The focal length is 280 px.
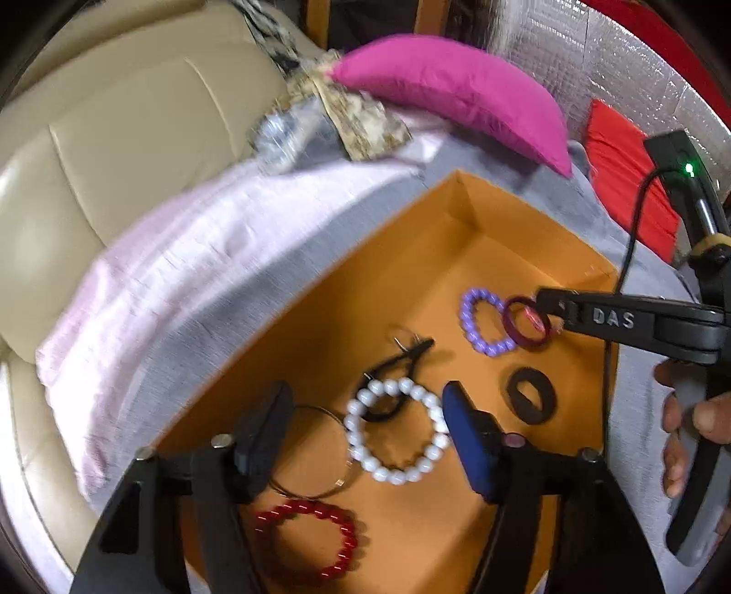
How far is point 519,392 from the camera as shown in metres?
0.175

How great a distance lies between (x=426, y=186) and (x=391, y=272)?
0.533ft

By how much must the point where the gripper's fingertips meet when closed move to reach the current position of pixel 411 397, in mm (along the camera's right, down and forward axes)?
(30, 19, 45)

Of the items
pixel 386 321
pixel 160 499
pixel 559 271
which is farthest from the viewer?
pixel 559 271

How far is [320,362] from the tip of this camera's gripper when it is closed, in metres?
0.064

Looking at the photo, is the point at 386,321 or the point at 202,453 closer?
the point at 202,453

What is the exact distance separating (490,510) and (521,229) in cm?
25.3

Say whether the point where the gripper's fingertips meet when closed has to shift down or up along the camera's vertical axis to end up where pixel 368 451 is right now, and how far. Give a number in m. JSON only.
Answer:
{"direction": "down", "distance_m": 0.044}

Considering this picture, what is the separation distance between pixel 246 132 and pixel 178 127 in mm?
120

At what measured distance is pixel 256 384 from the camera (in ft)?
0.504

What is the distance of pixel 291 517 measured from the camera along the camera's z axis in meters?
0.130

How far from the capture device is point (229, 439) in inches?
2.83

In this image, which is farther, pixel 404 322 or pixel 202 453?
pixel 404 322

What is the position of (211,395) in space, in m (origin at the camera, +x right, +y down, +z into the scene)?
(-0.077, 0.041, 0.122)

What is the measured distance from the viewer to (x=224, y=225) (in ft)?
0.895

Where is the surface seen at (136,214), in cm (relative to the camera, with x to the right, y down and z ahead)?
(-28.9, -12.6, 25.1)

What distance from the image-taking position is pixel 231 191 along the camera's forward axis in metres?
0.321

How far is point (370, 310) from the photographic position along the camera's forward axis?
213mm

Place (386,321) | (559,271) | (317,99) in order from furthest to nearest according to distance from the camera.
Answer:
(317,99)
(559,271)
(386,321)

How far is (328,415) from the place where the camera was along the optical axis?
167mm

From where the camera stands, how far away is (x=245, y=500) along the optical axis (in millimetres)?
61

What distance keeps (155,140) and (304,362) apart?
1.183 feet

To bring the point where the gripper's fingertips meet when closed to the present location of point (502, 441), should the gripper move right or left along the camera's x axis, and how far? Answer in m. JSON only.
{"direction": "right", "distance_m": 0.043}

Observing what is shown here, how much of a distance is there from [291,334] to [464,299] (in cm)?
13.7

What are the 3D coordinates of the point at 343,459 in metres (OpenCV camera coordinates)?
(-0.013, 0.087, 0.152)

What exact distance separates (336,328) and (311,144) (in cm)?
30.4

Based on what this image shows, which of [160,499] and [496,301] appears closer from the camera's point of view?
[160,499]
